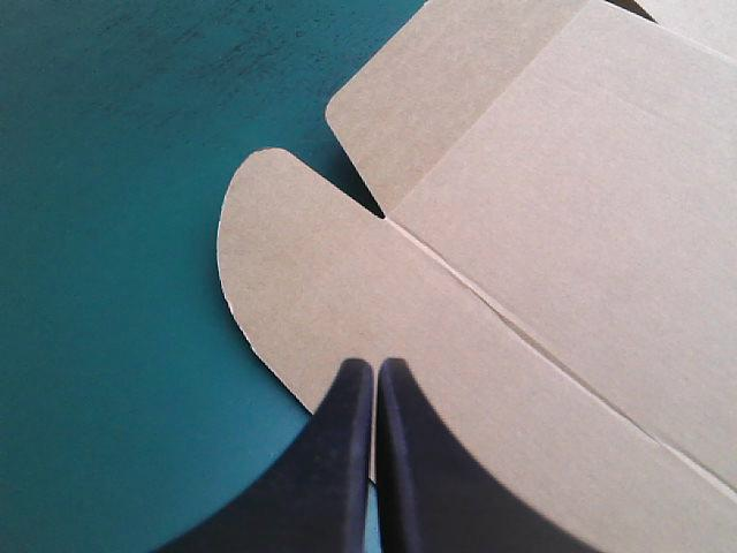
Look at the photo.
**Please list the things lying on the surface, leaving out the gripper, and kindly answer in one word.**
Cardboard

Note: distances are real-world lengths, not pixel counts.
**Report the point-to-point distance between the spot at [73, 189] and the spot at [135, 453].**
0.189 m

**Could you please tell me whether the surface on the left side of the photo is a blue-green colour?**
Yes, the surface on the left is a dark blue-green.

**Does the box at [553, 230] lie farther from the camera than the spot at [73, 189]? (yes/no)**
no

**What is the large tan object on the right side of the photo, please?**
It is a flat piece of cardboard with folds and flaps, like an opened-out box.

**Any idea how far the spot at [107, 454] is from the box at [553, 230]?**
0.244 m

